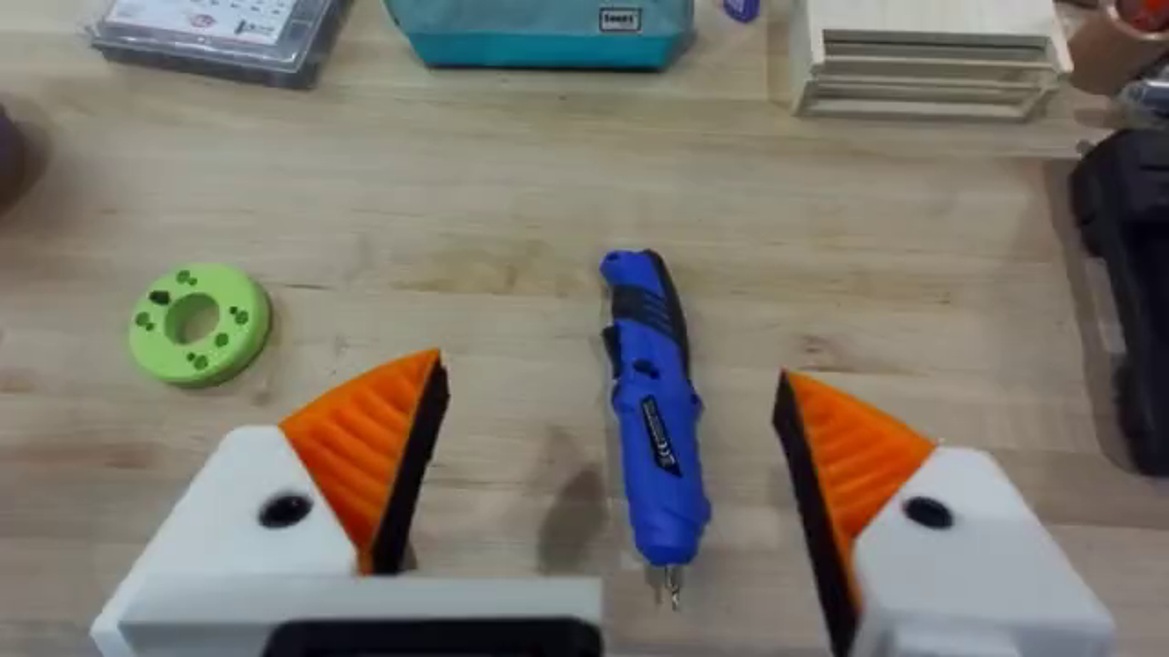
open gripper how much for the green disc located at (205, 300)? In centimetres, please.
Approx. 9.3 centimeters
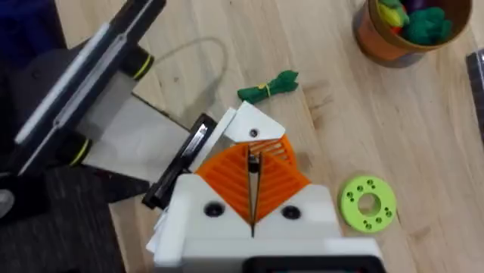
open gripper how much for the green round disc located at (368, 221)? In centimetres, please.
Approx. 9.0 centimeters
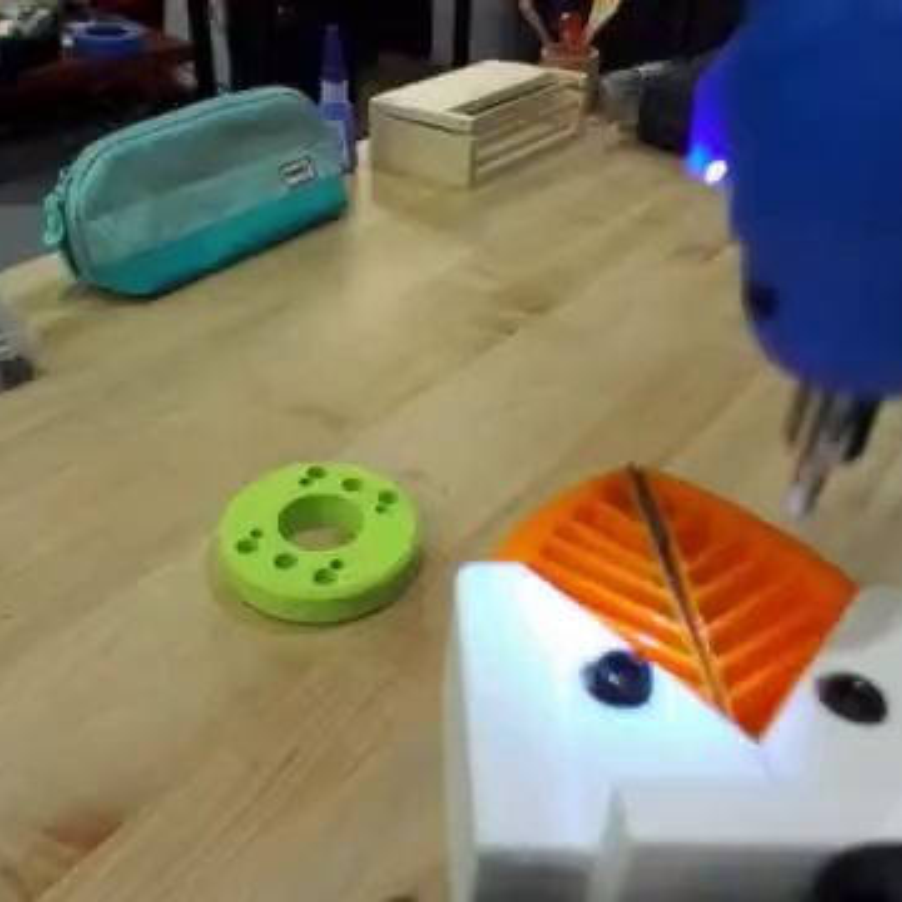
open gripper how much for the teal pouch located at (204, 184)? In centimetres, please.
Approx. 10.2 centimeters
